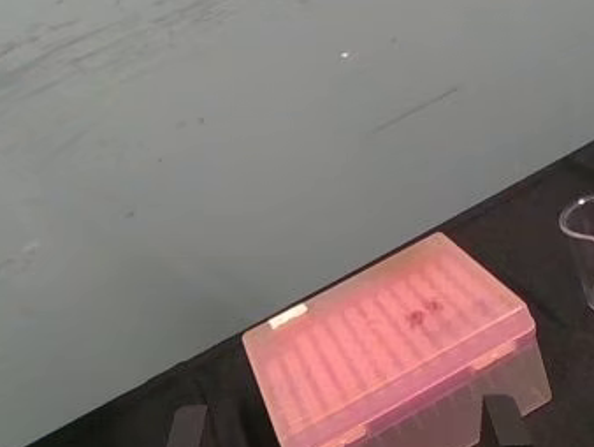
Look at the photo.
Q: Can you tell how far the spot at x=391, y=39 is from the camera? Measure in cm.
A: About 65.4 centimetres.
Q: How far does the camera sit from the pink box near x=391, y=363? Measure in cm.
A: I'd estimate 29.5 centimetres.
Q: Is the spot at x=354, y=331 in front of the spot at x=406, y=201, as seen from the camera? Reply YES or NO.
A: YES
Q: For my depth test, please say which of the spot at x=289, y=222 and the spot at x=259, y=363 is the farther object.
A: The spot at x=289, y=222 is more distant.
Q: Quick one: the spot at x=188, y=432 or the spot at x=213, y=197, which is farther out from the camera?
A: It's the spot at x=213, y=197.
Q: Please give distance of the spot at x=213, y=197 from the pink box near x=391, y=363. Measure in cm.
A: I get 39.4 centimetres.
Q: Quick check: how far is the spot at x=406, y=201 from the spot at x=188, y=432? Measure in cm.
A: Best guess: 56.7 centimetres.
Q: Could you tell me how far apart the spot at x=391, y=39 and the spot at x=289, y=222 really are? Measure in cm.
A: That's roughly 20.3 centimetres.
